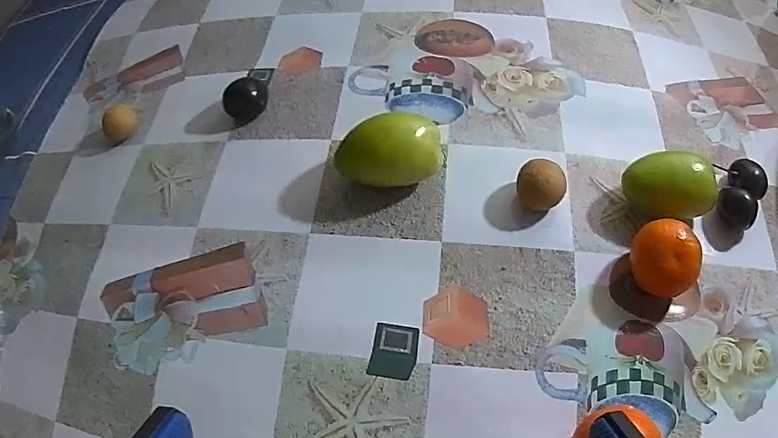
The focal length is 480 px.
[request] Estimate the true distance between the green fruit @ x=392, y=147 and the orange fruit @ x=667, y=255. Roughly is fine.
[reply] Approximately 135 mm.
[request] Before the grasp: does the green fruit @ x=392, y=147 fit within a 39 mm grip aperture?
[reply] Nope.
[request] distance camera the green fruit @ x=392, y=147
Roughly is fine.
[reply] Approximately 215 mm.
